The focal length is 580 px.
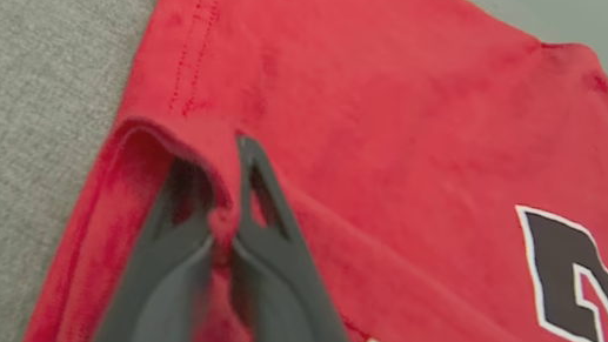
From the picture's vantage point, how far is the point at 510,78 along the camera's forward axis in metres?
0.25

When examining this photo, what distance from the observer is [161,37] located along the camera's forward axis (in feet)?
0.47

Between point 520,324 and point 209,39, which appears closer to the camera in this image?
point 209,39

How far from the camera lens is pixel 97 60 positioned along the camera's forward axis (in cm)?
13.5

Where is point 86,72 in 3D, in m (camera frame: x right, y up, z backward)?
(-0.052, 0.024, -0.131)

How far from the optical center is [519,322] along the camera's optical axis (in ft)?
0.58

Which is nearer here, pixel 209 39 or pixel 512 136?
pixel 209 39

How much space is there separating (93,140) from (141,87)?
18mm

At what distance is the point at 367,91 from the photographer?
189 mm

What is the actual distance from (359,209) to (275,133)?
30 millimetres

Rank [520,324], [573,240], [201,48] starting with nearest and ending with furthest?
[201,48]
[520,324]
[573,240]

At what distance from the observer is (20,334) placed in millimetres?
98

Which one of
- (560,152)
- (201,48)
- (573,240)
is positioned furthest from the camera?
(560,152)

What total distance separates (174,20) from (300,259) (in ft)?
0.31

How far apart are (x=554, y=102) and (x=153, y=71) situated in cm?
19.0

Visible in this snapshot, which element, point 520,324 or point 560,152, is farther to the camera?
point 560,152

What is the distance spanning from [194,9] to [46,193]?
0.236 feet

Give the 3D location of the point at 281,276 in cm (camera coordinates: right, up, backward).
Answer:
(-0.3, -1.4, -7.8)

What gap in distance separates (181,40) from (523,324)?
126 millimetres

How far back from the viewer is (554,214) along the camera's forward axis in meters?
0.22

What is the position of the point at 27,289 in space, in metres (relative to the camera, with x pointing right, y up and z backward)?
(-0.051, -0.022, -0.102)

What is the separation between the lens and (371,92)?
0.19 metres

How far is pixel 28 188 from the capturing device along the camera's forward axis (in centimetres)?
11.0
